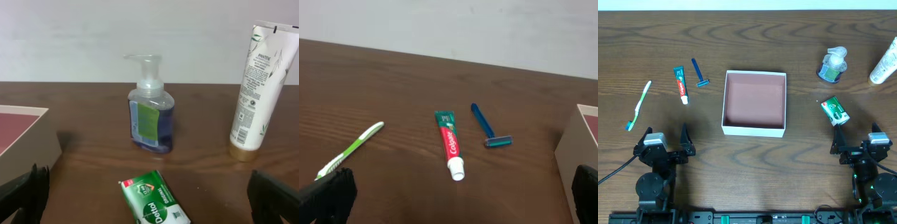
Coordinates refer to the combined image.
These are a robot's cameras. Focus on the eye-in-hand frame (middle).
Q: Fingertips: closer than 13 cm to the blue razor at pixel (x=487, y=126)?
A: No.
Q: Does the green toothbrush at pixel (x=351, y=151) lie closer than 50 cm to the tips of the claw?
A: Yes.
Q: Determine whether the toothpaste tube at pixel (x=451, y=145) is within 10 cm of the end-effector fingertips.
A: No.
